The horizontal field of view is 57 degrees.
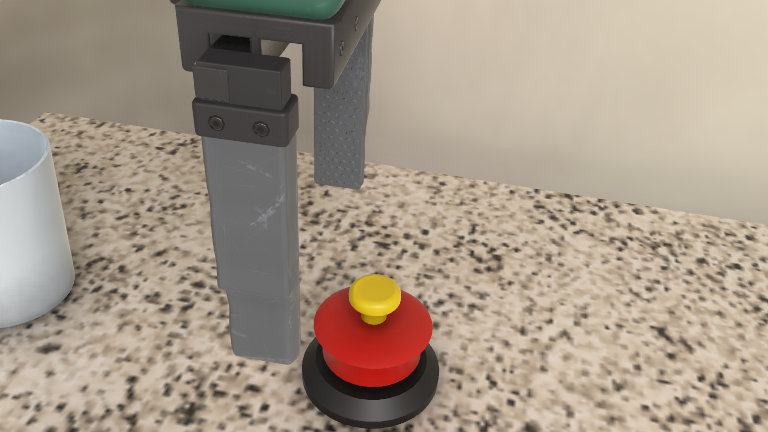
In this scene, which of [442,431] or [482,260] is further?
[482,260]

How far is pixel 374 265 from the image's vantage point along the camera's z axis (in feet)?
1.62

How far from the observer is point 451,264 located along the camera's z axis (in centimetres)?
50.1

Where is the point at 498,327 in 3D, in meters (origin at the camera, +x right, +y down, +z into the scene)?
(0.073, 0.071, 0.452)

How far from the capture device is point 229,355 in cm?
42.1

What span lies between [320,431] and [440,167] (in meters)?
0.46

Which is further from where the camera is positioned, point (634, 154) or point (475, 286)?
point (634, 154)

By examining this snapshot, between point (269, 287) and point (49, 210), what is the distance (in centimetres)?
24.2

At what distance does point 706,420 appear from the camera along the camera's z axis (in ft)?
1.31

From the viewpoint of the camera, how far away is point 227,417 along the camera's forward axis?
385 millimetres

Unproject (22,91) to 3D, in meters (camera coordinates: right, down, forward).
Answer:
(-0.438, -0.151, 0.859)

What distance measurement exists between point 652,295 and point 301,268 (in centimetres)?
24.1

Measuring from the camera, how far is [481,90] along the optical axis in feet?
2.40

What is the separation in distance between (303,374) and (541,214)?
246 mm

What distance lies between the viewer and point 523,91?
2.371 feet

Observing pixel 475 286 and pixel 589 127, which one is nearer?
pixel 475 286

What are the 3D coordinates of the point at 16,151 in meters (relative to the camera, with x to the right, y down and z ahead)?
(-0.230, -0.040, 0.443)

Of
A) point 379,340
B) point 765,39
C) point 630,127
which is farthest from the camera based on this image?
point 630,127

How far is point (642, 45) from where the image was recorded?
67.1cm

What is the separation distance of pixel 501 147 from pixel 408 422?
435 millimetres

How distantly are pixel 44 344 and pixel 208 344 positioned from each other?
96 millimetres

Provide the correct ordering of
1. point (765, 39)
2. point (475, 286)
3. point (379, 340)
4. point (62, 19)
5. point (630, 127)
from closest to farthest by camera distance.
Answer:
point (379, 340) → point (475, 286) → point (765, 39) → point (630, 127) → point (62, 19)

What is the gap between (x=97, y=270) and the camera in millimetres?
476
